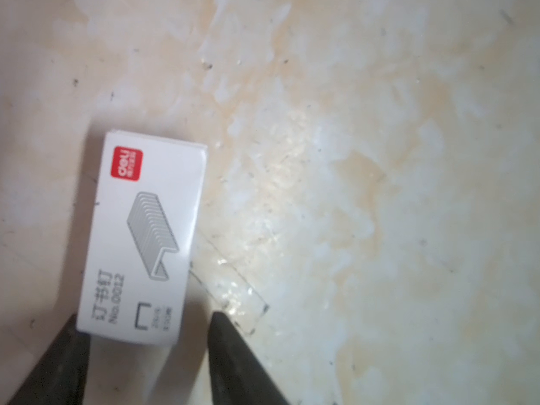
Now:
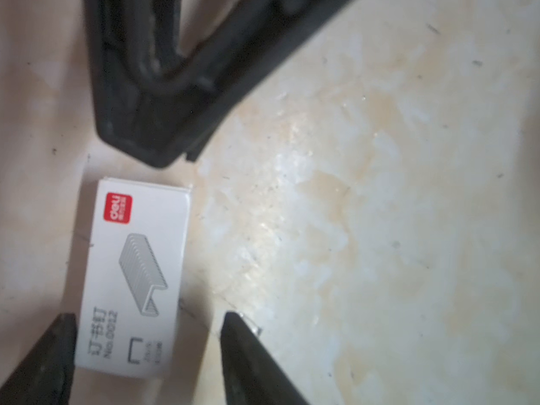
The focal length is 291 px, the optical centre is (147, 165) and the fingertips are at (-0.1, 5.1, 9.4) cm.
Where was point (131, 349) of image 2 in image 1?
[138, 314]
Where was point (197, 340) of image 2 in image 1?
[205, 310]
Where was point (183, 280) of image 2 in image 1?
[195, 244]
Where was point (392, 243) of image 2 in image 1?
[419, 240]
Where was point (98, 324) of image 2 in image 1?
[103, 287]
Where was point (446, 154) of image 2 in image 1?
[493, 156]
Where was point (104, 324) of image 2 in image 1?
[110, 287]
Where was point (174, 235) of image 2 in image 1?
[188, 196]
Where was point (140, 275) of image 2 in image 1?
[150, 236]
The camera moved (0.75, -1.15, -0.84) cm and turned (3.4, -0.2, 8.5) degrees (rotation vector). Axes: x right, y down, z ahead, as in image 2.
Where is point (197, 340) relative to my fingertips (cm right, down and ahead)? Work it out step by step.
Same point in image 1: (205, 310)
Lens distortion: small, but non-square pixels can throw off triangulation
Depth by eye ≈ 10.7 cm
Right of the camera ≈ 1.8 cm
Down from the camera ≈ 6.0 cm
From the fingertips = (right, down, depth) − fingertips = (1.8, 6.0, 10.7) − (-0.1, 5.1, 9.4) = (1.9, 0.9, 1.3) cm
Between the fingers? maybe
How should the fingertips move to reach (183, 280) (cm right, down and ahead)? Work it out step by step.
Same point in image 1: (195, 244)
Lens distortion: small, but non-square pixels can throw off triangulation
Depth by eye ≈ 10.7 cm
Right of the camera ≈ 1.3 cm
Down from the camera ≈ 3.9 cm
From the fingertips = (right, down, depth) − fingertips = (1.3, 3.9, 10.7) − (-0.1, 5.1, 9.4) = (1.4, -1.2, 1.3) cm
Between the fingers? no
